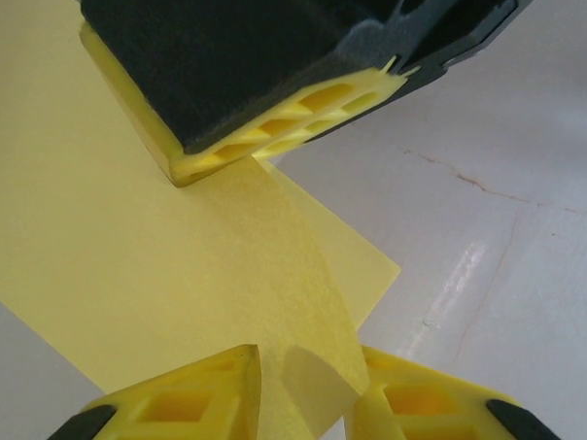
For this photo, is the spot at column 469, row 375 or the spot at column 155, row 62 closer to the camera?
spot at column 155, row 62
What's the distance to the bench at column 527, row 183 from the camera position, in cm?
15.8
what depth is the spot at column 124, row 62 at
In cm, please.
6.8
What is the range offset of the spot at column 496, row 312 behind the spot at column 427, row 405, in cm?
7.7
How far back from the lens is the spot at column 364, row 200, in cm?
15.1
